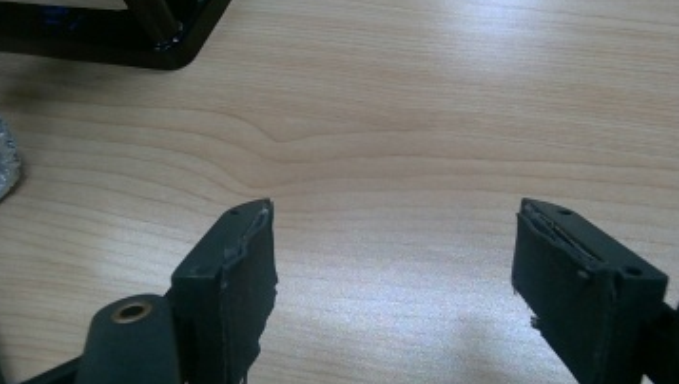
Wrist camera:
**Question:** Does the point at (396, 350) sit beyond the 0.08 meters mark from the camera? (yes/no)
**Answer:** yes

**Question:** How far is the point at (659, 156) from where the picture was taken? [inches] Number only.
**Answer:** 6.3

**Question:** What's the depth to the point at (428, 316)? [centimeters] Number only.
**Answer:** 14.2

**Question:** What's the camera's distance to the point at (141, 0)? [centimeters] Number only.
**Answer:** 20.2

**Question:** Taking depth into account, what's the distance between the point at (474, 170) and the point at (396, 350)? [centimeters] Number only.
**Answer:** 7.9

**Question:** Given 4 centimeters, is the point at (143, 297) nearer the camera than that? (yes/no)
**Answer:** no

